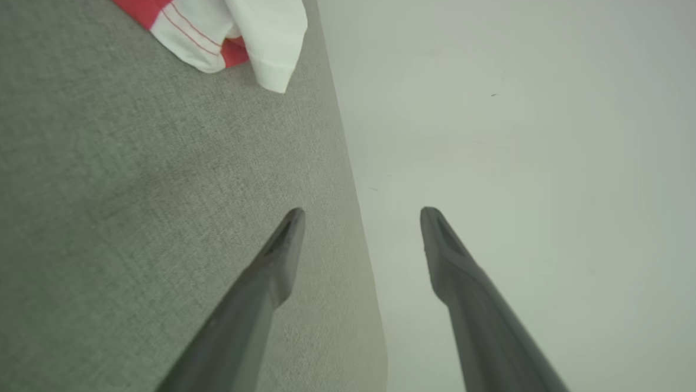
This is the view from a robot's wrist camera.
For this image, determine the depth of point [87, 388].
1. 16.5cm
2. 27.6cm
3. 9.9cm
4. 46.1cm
3
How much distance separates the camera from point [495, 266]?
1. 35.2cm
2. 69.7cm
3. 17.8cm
2
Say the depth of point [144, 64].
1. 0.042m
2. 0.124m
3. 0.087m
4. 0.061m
2
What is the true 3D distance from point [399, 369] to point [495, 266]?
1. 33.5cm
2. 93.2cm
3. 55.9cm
3
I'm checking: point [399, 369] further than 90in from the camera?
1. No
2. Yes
1
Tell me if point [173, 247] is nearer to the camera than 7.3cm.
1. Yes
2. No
2
